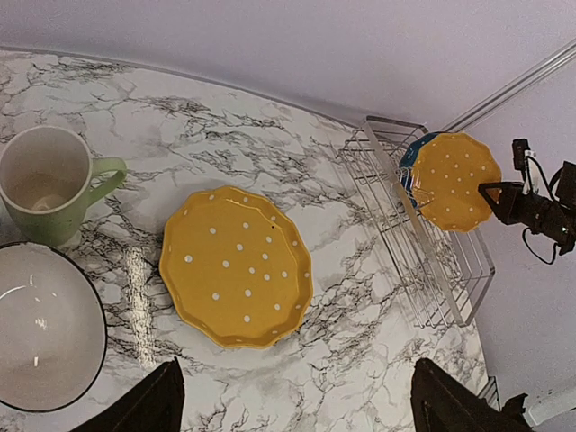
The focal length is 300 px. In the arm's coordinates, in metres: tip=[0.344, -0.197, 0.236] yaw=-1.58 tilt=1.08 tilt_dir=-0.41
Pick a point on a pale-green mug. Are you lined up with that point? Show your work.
Pale-green mug: at (54, 184)
Where the gripper would land, going straight down: (160, 371)
Gap right in the image ≈ -0.147 m
Gap up in the image ≈ 0.150 m
Image right, in the arm's axes = (cos(yaw), sin(yaw)) = (cos(-1.58), sin(-1.58)) = (-0.009, -1.000)
Image up, in the arm's axes = (-sin(yaw), cos(yaw)) = (1.000, -0.009)
Move = gap right * image right + gap up * image up = -0.147 * (-0.009, -1.000) + 0.150 * (1.000, -0.009) = (0.151, 0.146) m
Goal = tip + move = (0.344, -0.197) + (0.151, 0.146) = (0.495, -0.051) m
Length of the move = sqrt(0.151^2 + 0.146^2) = 0.210 m
Lined up (within 0.02 m)? 0.210 >= 0.02, so no
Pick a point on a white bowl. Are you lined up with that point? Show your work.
White bowl: at (40, 324)
Where the gripper would land, going straight down: (160, 371)
Gap right in the image ≈ -0.123 m
Gap up in the image ≈ 0.020 m
Image right, in the arm's axes = (cos(yaw), sin(yaw)) = (cos(-1.58), sin(-1.58)) = (-0.009, -1.000)
Image up, in the arm's axes = (-sin(yaw), cos(yaw)) = (1.000, -0.009)
Move = gap right * image right + gap up * image up = -0.123 * (-0.009, -1.000) + 0.020 * (1.000, -0.009) = (0.021, 0.123) m
Goal = tip + move = (0.344, -0.197) + (0.021, 0.123) = (0.365, -0.074) m
Length of the move = sqrt(0.021^2 + 0.123^2) = 0.125 m
Lined up (within 0.02 m)? 0.125 >= 0.02, so no
